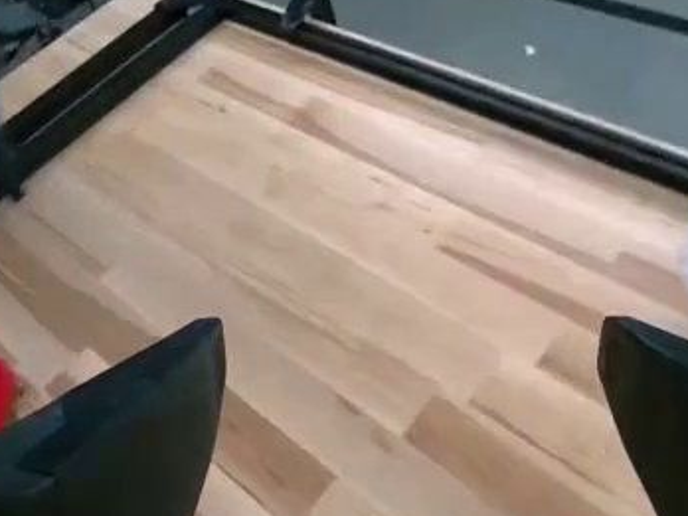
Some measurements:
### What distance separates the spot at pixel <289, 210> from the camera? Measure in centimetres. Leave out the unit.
55.6

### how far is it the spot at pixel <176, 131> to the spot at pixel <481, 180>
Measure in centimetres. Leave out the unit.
31.4

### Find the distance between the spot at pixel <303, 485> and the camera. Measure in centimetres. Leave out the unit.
41.6

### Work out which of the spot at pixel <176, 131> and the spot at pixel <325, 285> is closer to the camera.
spot at pixel <325, 285>

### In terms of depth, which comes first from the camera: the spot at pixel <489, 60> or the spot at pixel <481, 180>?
spot at pixel <481, 180>

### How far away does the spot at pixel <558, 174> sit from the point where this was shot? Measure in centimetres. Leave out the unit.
51.5

